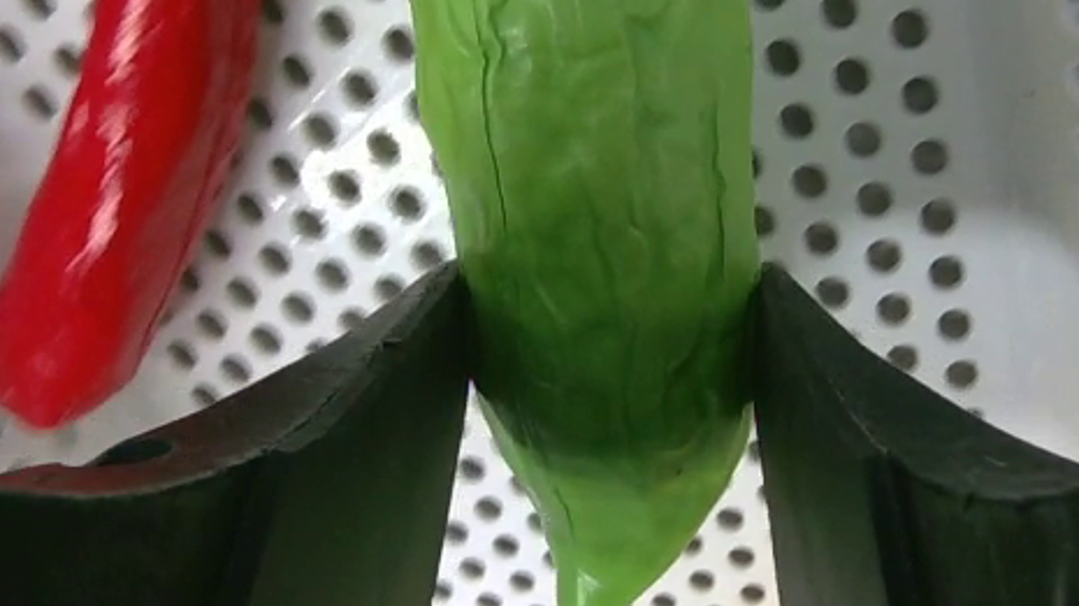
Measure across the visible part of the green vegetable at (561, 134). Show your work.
Real size ≈ 4.1 cm
Opposite edges: (434, 146), (749, 117)
Size in the image = √((749 - 434)² + (146 - 117)²) = 316 px
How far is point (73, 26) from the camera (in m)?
0.17
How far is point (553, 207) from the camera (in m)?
0.12
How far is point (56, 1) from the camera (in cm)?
16.4
